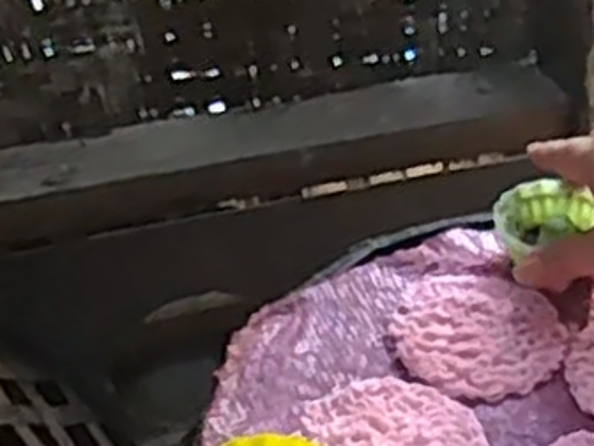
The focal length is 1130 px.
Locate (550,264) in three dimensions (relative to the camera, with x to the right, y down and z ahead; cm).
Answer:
(11.8, 1.9, 51.7)

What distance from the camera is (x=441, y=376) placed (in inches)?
19.44

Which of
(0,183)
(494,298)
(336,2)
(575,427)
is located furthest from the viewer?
(336,2)

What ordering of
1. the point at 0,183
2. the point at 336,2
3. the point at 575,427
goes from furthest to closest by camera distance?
the point at 336,2
the point at 0,183
the point at 575,427

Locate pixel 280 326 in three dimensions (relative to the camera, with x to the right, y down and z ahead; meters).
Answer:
(-0.007, 0.047, 0.523)

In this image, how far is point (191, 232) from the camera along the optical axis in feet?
2.77

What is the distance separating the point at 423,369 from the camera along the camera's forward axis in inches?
19.57

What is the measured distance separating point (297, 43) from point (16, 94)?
218 mm

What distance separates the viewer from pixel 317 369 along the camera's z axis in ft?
1.66

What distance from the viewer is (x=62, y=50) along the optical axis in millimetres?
884

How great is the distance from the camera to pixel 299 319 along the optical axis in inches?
20.79

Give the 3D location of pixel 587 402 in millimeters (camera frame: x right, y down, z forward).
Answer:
(125, 78, 477)

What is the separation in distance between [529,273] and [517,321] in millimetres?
24

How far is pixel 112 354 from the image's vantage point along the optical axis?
2.676 ft

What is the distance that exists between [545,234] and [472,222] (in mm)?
49

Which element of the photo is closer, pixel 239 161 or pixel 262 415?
pixel 262 415

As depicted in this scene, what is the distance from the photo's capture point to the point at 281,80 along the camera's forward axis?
36.83 inches

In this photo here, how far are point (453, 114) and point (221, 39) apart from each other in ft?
0.63

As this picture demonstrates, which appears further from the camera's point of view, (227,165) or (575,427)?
(227,165)

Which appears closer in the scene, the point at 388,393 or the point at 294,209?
the point at 388,393

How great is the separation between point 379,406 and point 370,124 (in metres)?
0.43

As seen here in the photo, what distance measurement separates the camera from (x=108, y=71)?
903 mm

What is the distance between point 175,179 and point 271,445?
16.73 inches
